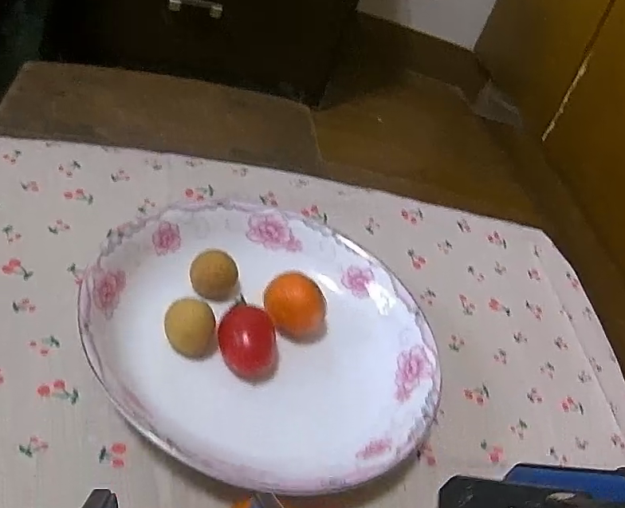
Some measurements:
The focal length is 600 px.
Between the spot at column 66, row 406 and the spot at column 36, row 234, the lens is nearest to the spot at column 66, row 406.
Between the spot at column 406, row 465 and the spot at column 536, row 147, the lens is nearest to the spot at column 406, row 465.
Between the spot at column 308, row 54 and the spot at column 464, row 29, the lens is nearest to the spot at column 308, row 54.
The distance from the camera to the spot at column 455, row 493 is 0.184 meters.
